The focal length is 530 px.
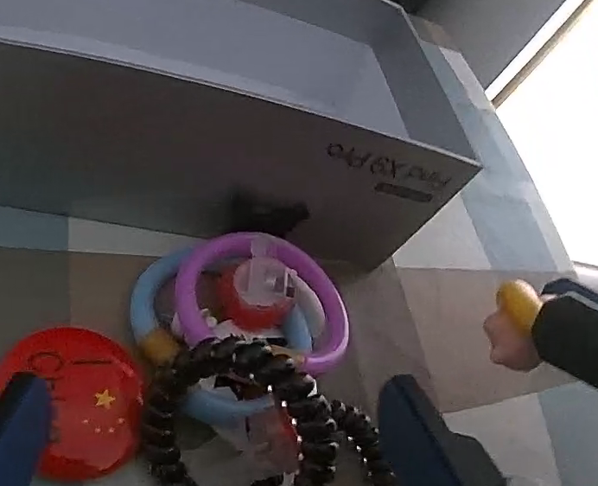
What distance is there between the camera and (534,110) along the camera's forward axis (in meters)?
0.528

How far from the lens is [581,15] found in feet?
1.368

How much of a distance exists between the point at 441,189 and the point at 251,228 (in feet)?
0.215

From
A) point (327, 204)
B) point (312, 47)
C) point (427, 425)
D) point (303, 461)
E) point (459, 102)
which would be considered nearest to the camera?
point (427, 425)

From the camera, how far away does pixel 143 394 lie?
136 millimetres

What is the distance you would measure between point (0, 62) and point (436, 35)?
35.4cm

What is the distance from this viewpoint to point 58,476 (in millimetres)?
114

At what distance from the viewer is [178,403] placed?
0.421 feet

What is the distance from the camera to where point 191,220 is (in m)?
0.170

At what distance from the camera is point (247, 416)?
0.134m

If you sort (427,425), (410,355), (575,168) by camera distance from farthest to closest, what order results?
(575,168), (410,355), (427,425)

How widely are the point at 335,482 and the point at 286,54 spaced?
178 millimetres

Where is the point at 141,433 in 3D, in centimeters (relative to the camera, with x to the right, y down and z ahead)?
(-3.9, 4.9, 12.6)

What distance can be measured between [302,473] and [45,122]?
0.110m

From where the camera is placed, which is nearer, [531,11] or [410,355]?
[410,355]

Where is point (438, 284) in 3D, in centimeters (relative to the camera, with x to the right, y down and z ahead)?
(6.1, 1.7, 22.6)

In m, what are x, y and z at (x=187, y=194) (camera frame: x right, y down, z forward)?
(-0.034, -0.015, 0.159)

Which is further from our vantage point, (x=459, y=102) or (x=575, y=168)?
(x=575, y=168)

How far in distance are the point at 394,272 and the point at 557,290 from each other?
0.074m

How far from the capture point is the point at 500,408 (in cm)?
20.5

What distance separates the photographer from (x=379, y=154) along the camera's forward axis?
0.156 m

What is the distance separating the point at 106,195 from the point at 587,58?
0.507m

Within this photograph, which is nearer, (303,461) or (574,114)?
(303,461)
